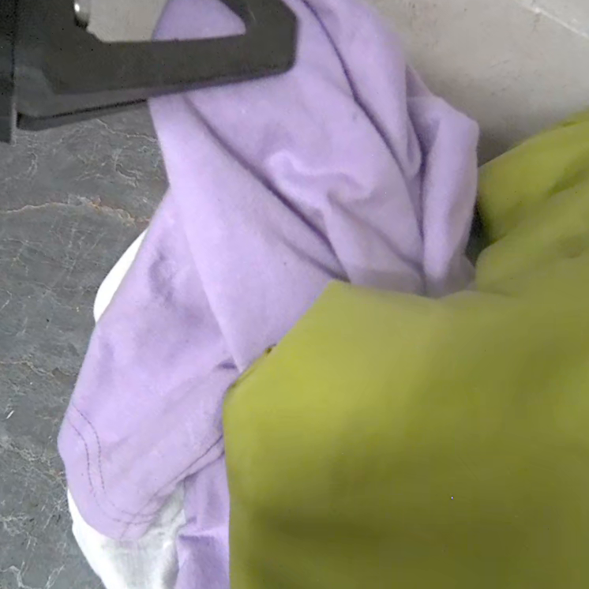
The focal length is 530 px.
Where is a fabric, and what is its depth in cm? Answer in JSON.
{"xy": [321, 165], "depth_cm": 15.6}
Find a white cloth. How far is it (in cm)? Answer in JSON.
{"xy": [132, 563], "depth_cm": 22.5}
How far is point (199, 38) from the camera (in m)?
0.15
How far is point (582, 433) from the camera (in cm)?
15.9
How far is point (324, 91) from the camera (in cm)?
16.2
